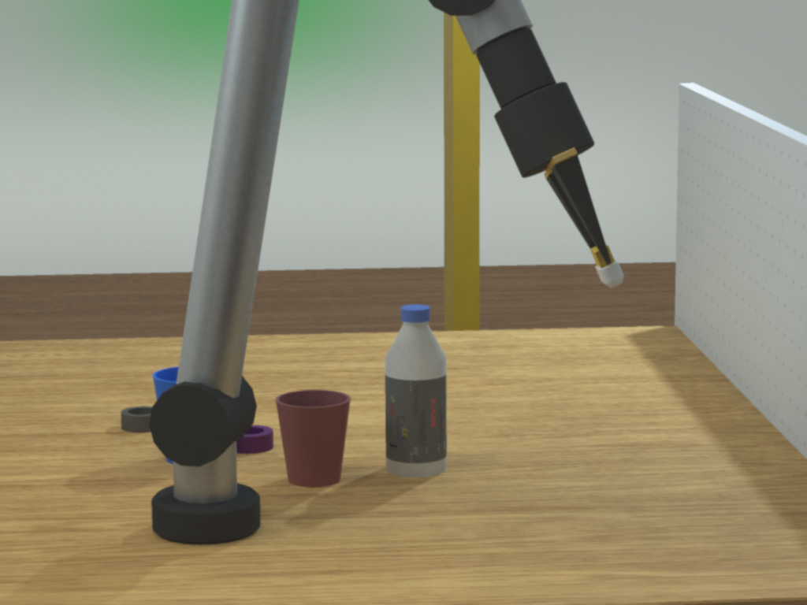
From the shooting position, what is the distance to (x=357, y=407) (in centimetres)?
256.4

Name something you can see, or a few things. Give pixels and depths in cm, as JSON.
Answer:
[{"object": "plug", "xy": [608, 270], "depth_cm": 194.3}]

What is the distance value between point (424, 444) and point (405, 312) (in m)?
0.138

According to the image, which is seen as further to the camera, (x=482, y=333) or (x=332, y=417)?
(x=482, y=333)

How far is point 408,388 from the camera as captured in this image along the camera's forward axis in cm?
225.4

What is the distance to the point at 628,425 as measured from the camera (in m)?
2.474

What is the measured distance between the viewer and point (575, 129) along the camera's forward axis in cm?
193.8

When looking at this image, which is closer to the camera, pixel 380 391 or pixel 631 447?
pixel 631 447

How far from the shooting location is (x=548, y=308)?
6.356 m

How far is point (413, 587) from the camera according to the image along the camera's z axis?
6.325 ft

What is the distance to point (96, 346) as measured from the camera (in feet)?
9.513

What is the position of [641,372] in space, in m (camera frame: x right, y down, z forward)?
(0.297, 0.087, 2.733)

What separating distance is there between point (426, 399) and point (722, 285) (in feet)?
1.977

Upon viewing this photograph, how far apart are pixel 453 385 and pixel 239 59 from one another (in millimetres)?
796

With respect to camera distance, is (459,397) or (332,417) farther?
(459,397)

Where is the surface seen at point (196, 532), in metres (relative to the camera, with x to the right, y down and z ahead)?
(-0.193, 0.215, 2.045)

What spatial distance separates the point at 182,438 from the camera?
6.690ft

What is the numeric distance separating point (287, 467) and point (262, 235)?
12.62 inches
